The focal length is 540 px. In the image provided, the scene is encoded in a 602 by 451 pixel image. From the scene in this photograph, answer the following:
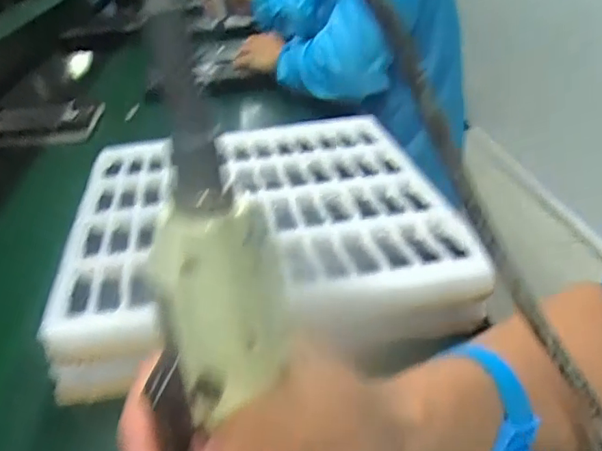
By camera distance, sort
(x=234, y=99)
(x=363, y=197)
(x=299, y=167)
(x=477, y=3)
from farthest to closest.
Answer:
(x=477, y=3), (x=234, y=99), (x=299, y=167), (x=363, y=197)

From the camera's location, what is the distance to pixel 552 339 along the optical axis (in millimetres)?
238

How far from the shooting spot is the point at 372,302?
40.5cm

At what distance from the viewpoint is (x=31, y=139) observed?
78.9 centimetres

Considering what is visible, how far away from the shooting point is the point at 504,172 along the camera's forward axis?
1.642 metres

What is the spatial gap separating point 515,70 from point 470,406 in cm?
127.4

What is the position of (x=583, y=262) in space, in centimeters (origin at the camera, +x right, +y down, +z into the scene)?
(98.1, 12.7, 190.7)

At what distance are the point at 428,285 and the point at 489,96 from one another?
44.00 inches

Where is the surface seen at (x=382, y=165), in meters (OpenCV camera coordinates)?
(0.083, -0.062, 0.556)

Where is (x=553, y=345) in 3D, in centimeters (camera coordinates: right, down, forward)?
(11.0, 5.2, 23.8)

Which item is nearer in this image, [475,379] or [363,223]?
[475,379]

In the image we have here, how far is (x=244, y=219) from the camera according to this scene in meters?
0.159

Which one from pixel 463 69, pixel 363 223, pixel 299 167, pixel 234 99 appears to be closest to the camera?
pixel 363 223

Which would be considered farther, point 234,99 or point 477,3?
point 477,3

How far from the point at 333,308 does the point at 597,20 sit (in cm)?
132.2

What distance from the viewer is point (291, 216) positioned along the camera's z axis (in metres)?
0.490

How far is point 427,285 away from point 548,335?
0.557 ft

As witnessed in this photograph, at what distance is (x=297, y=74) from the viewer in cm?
92.5

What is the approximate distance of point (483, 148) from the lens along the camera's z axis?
1.549m

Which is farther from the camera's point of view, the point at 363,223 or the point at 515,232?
the point at 515,232

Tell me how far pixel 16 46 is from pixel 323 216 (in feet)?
3.209

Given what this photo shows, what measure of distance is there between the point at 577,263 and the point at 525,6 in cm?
106.9

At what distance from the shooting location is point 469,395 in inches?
10.53
